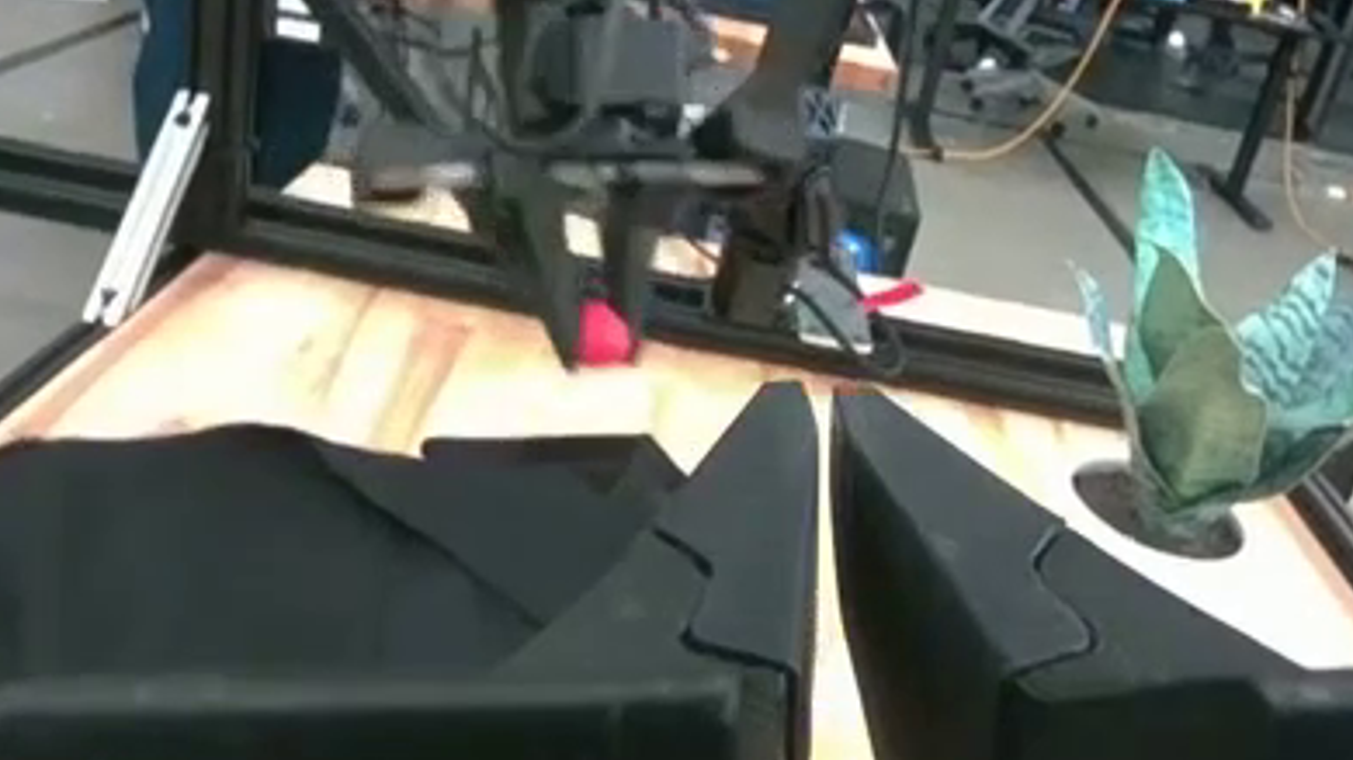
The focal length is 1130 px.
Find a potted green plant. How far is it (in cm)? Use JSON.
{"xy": [1243, 393], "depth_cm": 43.6}
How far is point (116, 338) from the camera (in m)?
0.619
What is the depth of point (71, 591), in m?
0.413
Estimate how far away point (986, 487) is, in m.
0.081
